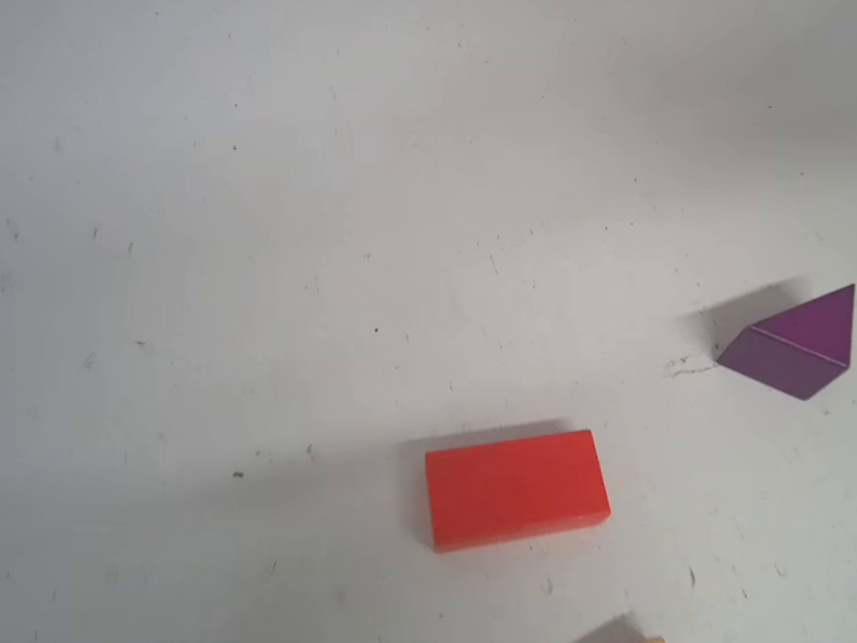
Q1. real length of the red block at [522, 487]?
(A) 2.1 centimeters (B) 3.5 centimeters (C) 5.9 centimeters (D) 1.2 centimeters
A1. (C)

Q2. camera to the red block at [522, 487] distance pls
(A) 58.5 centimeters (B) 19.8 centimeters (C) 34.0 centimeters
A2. (B)

